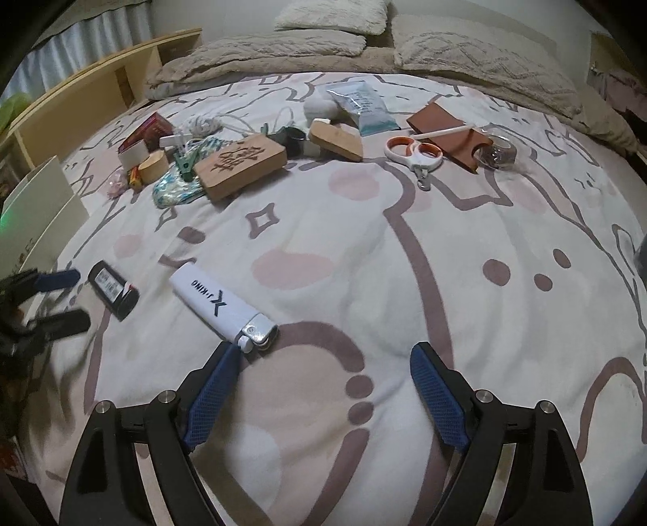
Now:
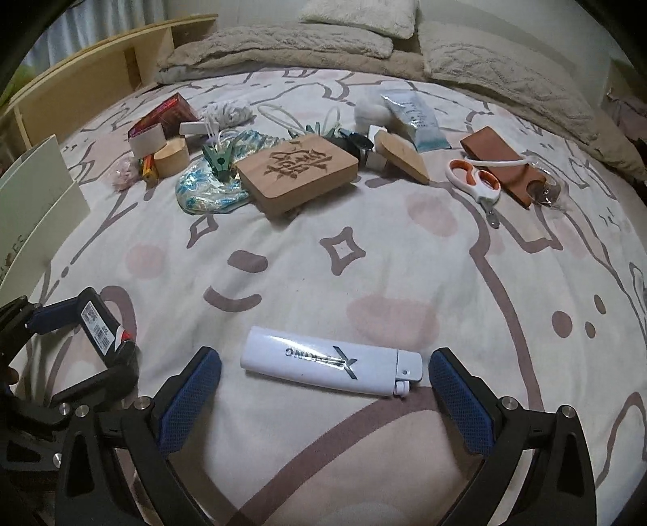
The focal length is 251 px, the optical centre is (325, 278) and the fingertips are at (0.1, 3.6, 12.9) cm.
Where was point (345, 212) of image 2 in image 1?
[274, 191]
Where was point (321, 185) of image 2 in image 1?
[253, 173]
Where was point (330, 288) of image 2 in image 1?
[245, 248]
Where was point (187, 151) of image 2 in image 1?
[166, 160]
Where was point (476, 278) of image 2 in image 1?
[385, 232]
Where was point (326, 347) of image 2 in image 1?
[215, 288]
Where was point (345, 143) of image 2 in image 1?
[284, 137]
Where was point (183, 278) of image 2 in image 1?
[149, 252]
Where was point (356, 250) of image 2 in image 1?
[272, 219]
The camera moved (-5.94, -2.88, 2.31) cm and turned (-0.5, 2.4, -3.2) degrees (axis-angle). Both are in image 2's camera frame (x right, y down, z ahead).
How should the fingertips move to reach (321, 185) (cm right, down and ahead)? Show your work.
Same point in image 1: (253, 173)
Lens distortion: too large to triangulate
Estimated depth ≈ 15.9 cm
Right of the camera ≈ -0.3 cm
Down from the camera ≈ -6.2 cm
Offset = (right, down, depth) − fingertips = (-0.3, -6.2, 15.9) − (0.1, 3.6, 12.9) = (-0.4, -9.8, 3.0) cm
Between the fingers? no
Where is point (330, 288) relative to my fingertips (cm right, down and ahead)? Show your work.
Same point in image 1: (245, 248)
Lens distortion: small
With the camera's turn undone = (245, 248) rotated by (0.5, -2.4, 3.2) degrees = (235, 241)
Disparity in x = 235 − 330 = -95 px
Pixels from centre = 235 − 325 = -90 px
Depth = (focal length × move right − pixels from centre × move ahead) ÷ disparity = (251 × (-5.94) − (-90) × 2.31) ÷ (-95) = (-1490.94 − (-207.9)) ÷ (-95) = -1283.04 ÷ (-95) = 13.5 cm
Right of the camera = (x − centre x) × depth ÷ focal length = (330 − 325) × 13.5 ÷ 251 = 0.3 cm
Down from the camera = (y − centre y) × depth ÷ focal length = (288 − 278) × 13.5 ÷ 251 = 0.5 cm
Offset = (right, down, depth) − fingertips = (0.3, 0.5, 13.5) − (0.1, 3.6, 12.9) = (0.2, -3.1, 0.6) cm
Between the fingers? no
